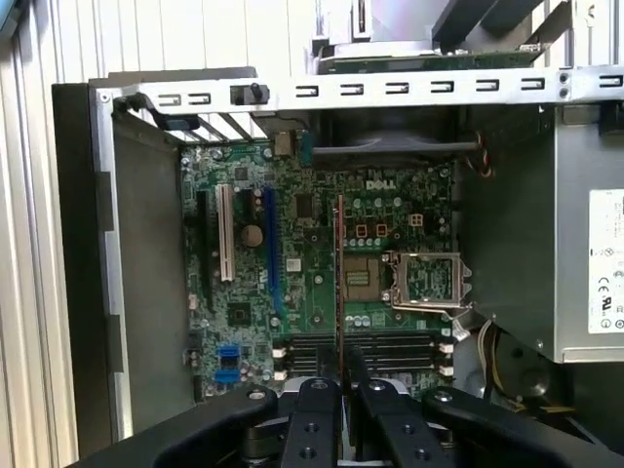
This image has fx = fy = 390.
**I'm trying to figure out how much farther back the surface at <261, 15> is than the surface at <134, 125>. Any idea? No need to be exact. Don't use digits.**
Nine centimetres

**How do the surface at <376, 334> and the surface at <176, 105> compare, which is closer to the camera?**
The surface at <176, 105>

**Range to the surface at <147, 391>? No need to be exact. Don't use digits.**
Twenty-eight centimetres

